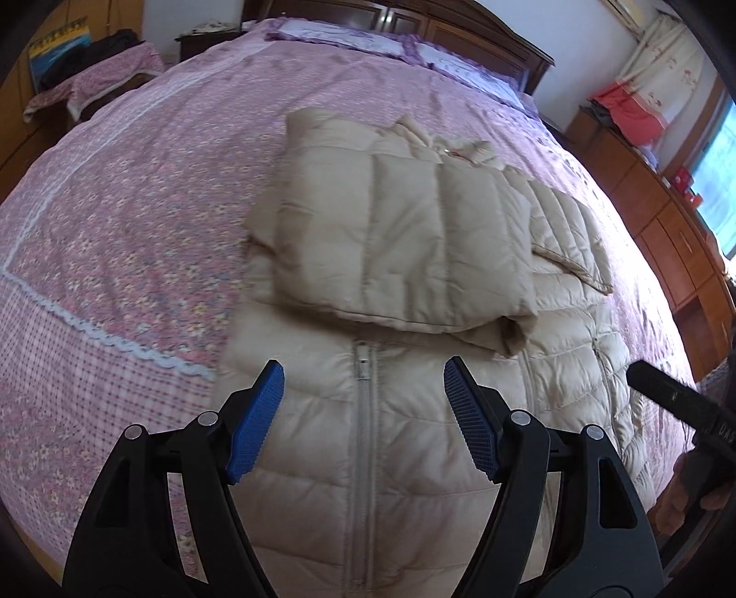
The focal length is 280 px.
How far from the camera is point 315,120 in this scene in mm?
224

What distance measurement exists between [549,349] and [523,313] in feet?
0.283

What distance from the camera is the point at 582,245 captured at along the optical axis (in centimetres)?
28.4

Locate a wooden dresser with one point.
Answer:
[666, 220]

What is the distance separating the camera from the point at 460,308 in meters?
0.151

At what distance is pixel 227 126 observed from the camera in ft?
1.011

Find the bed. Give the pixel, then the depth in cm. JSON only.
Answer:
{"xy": [136, 207], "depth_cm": 19.7}

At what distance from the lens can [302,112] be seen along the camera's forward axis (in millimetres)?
233

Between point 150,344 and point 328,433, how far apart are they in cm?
12.6

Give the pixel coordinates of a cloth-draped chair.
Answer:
(105, 79)

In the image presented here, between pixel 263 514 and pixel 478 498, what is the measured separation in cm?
11.9

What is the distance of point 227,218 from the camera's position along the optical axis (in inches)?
8.56

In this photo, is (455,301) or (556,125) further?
(556,125)

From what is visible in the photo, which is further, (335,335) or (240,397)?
(335,335)

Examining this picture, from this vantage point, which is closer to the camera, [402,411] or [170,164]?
[402,411]

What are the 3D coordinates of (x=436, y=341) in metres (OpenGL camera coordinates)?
(0.048, -0.032, -0.181)

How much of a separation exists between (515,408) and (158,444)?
20.2cm

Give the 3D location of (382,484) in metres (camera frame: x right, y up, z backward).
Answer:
(0.010, -0.100, -0.122)

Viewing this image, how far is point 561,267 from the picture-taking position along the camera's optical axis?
0.269 m

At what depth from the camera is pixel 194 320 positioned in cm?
16.0
